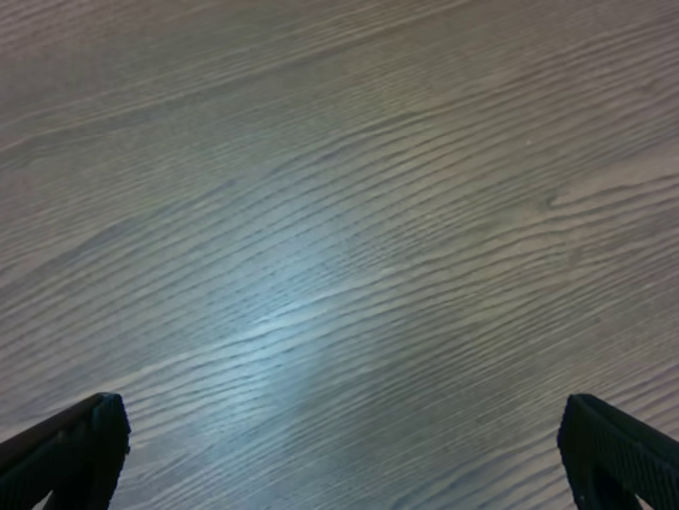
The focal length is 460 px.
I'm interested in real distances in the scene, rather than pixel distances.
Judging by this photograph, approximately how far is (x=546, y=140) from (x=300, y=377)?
29.6cm

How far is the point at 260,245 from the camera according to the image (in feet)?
1.243

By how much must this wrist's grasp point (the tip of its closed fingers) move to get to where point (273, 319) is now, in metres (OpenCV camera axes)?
(-0.052, 0.017, 0.272)

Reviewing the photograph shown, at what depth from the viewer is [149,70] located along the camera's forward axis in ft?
1.334

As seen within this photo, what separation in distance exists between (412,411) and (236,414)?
13.6cm

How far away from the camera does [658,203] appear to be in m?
0.401

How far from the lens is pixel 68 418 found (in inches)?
3.10

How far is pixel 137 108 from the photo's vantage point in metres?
0.399

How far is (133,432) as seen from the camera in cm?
34.6

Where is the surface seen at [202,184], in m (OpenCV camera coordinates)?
(-0.116, -0.059, 0.387)

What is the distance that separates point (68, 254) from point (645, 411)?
1.582 feet

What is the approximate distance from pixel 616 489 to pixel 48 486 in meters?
0.096

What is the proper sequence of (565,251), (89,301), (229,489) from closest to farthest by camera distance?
(229,489)
(89,301)
(565,251)

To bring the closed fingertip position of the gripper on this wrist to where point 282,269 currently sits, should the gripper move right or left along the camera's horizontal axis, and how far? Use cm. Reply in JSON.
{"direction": "left", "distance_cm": 4.6}

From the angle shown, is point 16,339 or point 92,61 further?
point 92,61

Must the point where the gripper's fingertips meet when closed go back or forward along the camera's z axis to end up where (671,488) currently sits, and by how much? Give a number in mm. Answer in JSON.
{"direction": "back", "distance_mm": 30}

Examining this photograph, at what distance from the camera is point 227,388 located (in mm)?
355

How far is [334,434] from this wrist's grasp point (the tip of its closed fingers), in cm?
27.7

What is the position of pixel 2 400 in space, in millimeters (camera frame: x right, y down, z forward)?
(-259, 111, 347)

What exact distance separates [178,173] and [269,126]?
0.287 feet

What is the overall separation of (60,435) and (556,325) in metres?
0.376

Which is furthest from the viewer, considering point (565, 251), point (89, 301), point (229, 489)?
point (565, 251)

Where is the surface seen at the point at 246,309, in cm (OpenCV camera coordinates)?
(-7.4, 4.4, 36.8)

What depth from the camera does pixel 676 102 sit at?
42.1 centimetres

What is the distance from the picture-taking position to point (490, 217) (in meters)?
0.392

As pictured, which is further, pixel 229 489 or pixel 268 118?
pixel 268 118

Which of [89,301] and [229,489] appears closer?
[229,489]
